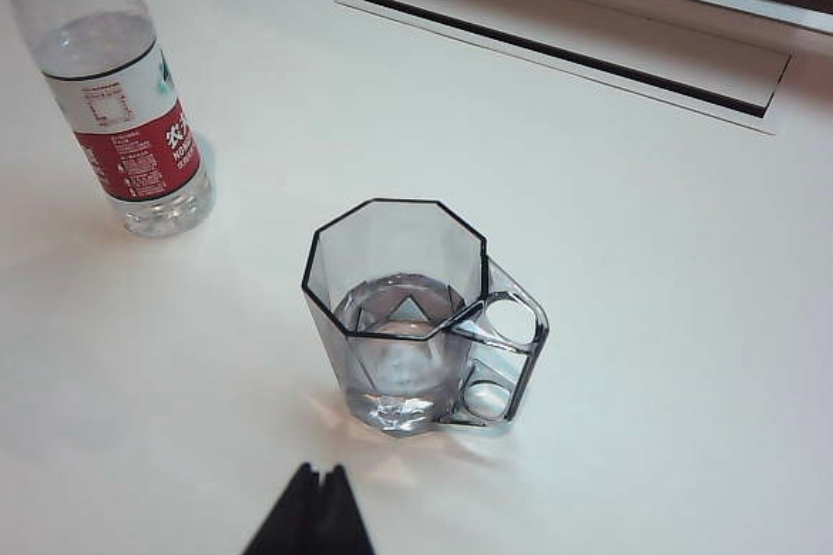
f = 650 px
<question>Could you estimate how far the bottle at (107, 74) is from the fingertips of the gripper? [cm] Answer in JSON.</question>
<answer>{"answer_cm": 29.9}</answer>
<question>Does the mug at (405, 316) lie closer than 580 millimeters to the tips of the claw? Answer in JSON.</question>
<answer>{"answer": true}</answer>
